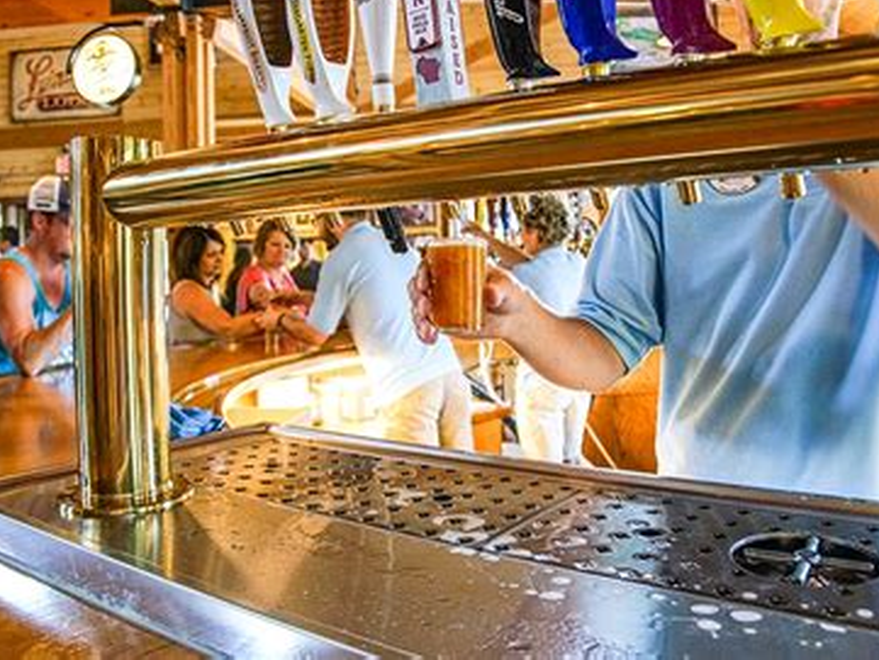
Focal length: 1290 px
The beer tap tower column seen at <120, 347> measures 0.09 m across.
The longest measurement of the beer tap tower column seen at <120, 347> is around 0.37 m.
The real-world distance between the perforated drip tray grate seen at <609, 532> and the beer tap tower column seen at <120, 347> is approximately 0.51 m.
